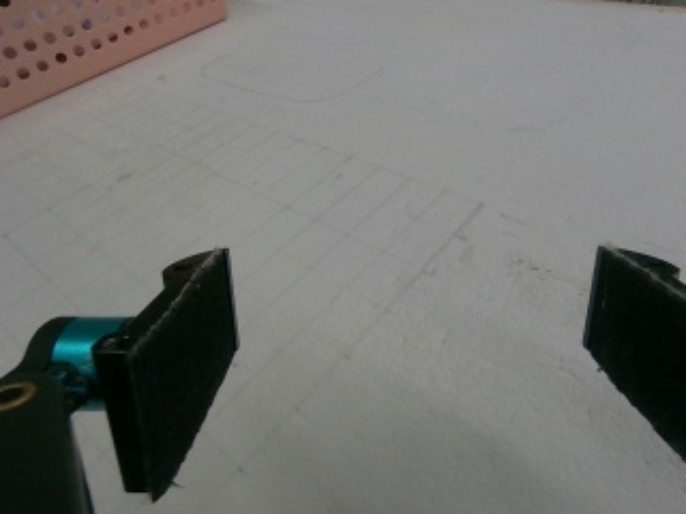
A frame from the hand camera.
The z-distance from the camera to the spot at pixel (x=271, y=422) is 14.7 centimeters.
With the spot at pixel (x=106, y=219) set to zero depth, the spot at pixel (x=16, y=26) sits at 9.9 centimeters.
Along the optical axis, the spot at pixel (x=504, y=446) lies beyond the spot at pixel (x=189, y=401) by 4.9 centimeters.
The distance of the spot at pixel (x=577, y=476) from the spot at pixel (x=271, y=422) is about 8.9 centimeters.
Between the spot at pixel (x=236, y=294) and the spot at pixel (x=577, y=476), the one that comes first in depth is the spot at pixel (x=577, y=476).
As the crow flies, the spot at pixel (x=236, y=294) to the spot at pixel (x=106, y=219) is 10.1 centimeters.
